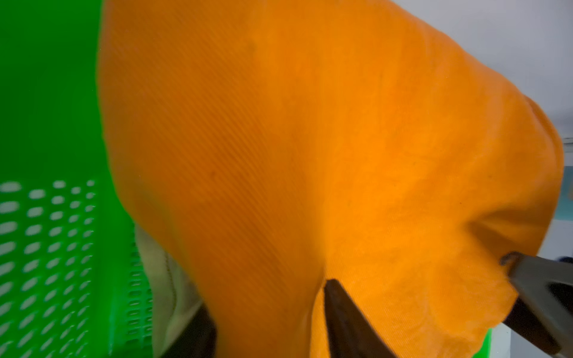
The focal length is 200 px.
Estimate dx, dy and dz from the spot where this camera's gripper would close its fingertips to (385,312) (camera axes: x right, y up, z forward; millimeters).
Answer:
(61, -26, 25)

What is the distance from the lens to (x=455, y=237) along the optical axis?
13.5 cm

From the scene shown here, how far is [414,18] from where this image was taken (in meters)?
0.094

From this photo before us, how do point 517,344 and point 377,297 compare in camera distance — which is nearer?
point 377,297

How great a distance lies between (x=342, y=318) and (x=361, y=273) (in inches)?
2.19

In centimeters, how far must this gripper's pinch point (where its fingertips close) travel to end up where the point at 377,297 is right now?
6.1

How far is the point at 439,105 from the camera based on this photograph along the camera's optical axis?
0.108m

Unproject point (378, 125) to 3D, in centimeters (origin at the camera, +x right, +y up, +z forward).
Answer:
(4.5, 2.3, 9.4)

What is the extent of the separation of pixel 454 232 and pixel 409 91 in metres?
0.097

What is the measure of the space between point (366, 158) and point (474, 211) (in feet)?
0.349

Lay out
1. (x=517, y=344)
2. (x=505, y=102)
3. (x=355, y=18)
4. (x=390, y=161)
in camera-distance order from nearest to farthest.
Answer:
(x=355, y=18) < (x=390, y=161) < (x=505, y=102) < (x=517, y=344)

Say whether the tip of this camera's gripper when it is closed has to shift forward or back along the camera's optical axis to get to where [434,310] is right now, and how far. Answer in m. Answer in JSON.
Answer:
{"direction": "forward", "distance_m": 0.039}

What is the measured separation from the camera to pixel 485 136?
0.125m

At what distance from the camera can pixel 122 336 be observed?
143 mm

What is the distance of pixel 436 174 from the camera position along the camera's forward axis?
4.56 inches

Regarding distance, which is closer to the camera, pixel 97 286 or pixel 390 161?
pixel 390 161

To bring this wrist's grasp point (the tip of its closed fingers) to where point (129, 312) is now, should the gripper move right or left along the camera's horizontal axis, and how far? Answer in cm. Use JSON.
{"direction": "left", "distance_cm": 11.2}

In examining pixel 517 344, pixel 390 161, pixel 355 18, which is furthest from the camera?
pixel 517 344

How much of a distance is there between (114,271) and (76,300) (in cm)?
2.1

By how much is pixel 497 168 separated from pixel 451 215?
0.146ft

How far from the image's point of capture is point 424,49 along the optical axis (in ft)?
0.318

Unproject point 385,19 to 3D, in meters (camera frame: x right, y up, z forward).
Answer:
(0.043, 0.063, 0.085)

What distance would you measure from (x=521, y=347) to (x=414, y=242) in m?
0.816

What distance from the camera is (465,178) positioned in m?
0.125

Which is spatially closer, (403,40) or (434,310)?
(403,40)

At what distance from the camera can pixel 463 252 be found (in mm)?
138

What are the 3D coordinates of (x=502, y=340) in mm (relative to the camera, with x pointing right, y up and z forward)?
(531, -372, 485)
